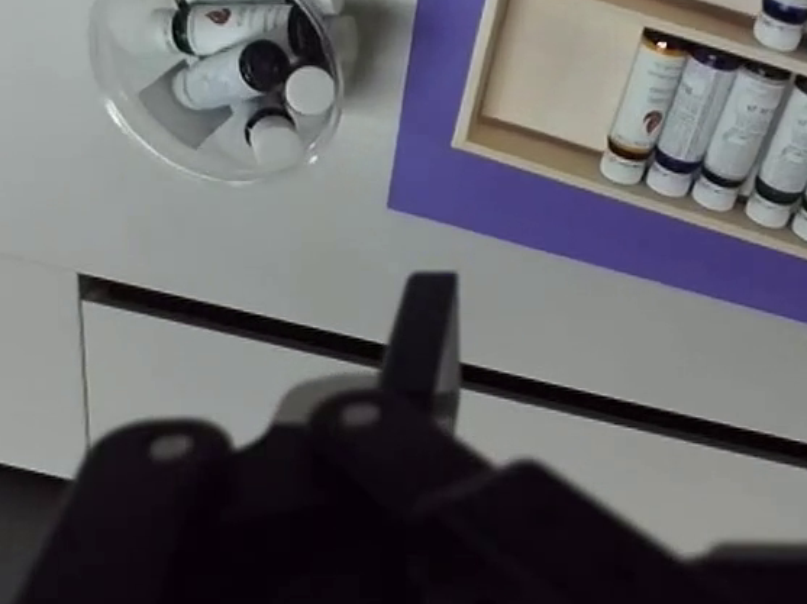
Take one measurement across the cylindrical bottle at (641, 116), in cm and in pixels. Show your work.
Actual size ≈ 7.7 cm
Endpoints: (619, 183), (668, 36)
Size in the image = sqrt((668 - 619)^2 + (183 - 36)^2) = 155 px
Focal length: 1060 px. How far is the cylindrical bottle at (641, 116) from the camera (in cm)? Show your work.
Distance = focal length * actual size / size in the image = 1060 * 7.7 / 155 = 52.7 cm
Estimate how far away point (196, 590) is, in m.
0.095
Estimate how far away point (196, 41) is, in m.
0.500
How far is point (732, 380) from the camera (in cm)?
60.8
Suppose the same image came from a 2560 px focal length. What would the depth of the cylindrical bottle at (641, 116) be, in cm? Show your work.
Distance = focal length * actual size / size in the image = 2560 * 7.7 / 155 = 127.2 cm
